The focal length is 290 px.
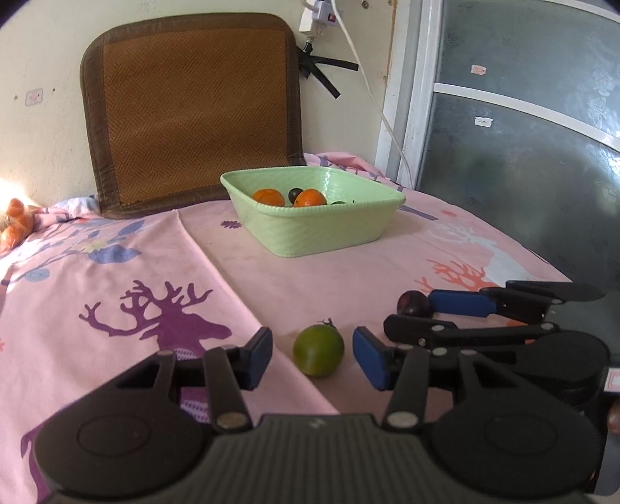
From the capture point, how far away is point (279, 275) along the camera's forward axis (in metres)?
0.242

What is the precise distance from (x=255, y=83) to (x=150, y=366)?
49.8 cm

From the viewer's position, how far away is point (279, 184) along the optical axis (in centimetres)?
38.1

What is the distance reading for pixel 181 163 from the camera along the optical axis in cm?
42.6

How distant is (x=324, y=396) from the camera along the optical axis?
0.480ft

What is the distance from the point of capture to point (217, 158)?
0.459 metres

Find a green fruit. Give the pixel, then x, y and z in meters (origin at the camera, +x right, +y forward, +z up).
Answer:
(319, 350), at (0.001, 0.147, -0.043)

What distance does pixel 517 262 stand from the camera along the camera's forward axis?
0.329 metres

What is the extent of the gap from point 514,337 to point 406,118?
670 millimetres

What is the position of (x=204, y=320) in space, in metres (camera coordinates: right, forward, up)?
(-0.077, 0.186, -0.036)

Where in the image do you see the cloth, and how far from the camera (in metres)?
(310, 279), 0.243 metres

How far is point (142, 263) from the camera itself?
23.4cm

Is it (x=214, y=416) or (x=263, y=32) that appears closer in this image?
(x=214, y=416)

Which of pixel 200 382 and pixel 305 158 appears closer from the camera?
pixel 200 382

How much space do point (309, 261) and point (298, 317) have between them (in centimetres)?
7.8

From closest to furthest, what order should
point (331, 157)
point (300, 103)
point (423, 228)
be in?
point (423, 228) → point (300, 103) → point (331, 157)

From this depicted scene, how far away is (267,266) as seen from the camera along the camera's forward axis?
0.252 metres

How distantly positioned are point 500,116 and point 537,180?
0.145 metres

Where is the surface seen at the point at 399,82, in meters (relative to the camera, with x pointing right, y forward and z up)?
(0.199, 0.580, 0.448)
